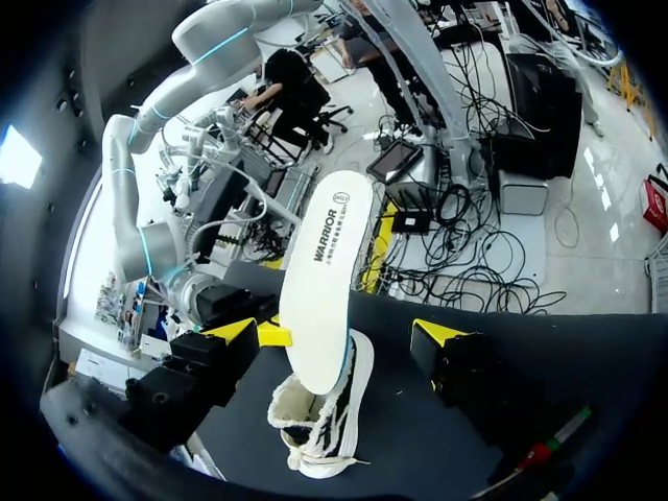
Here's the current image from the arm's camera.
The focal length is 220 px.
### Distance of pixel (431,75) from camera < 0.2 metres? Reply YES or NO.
NO

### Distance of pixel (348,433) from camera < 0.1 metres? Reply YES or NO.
NO

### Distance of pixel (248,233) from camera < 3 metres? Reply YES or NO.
YES

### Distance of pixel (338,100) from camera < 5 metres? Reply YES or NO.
YES

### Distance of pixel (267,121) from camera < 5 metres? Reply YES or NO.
YES

